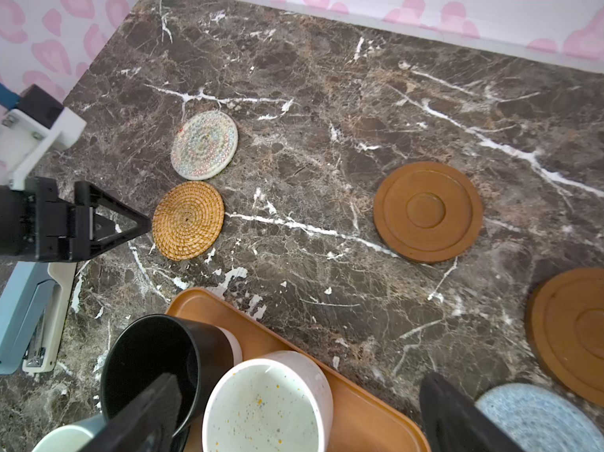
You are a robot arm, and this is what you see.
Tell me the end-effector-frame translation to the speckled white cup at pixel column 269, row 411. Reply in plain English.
2.6 centimeters to the left, 17.6 centimeters down and 10.2 centimeters forward, relative to the hand.
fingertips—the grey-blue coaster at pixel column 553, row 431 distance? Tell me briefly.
About 27.0 centimeters.
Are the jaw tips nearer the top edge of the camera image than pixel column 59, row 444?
Yes.
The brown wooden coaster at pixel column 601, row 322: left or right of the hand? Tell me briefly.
Right, I think.
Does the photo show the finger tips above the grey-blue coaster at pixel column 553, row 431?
Yes.
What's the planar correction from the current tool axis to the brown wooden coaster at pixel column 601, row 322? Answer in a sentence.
The gripper should go 26.8 centimeters to the right and 8.0 centimeters down.
